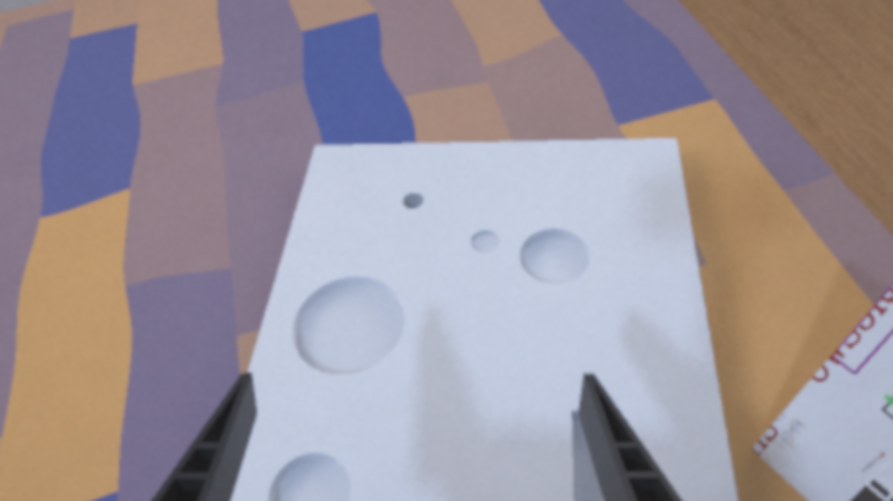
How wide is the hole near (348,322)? 5 cm
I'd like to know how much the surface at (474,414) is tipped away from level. 0°
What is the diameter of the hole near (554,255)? 3 cm
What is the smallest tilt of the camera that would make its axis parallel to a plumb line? 38°
